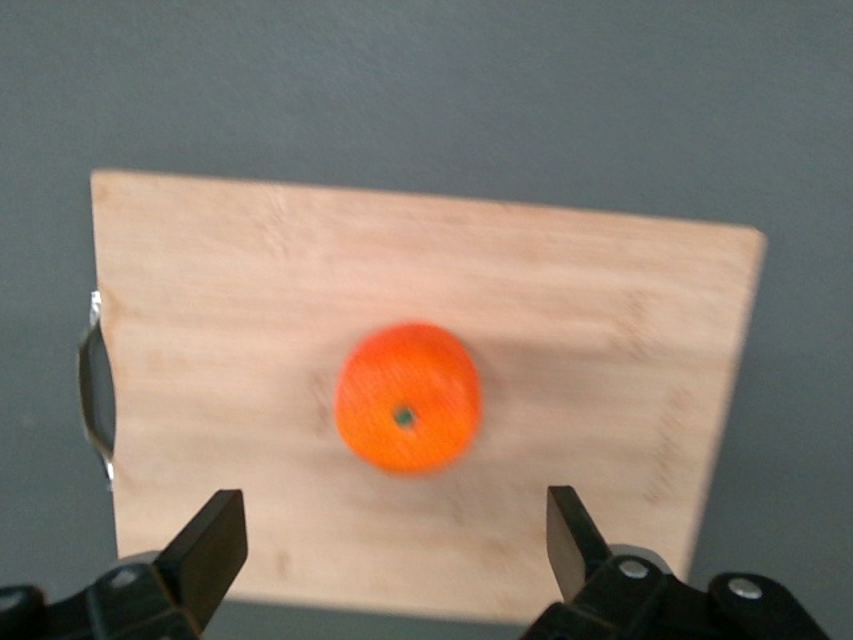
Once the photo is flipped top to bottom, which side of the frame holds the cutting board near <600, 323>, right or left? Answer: Right
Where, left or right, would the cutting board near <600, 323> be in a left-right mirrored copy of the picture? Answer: Left
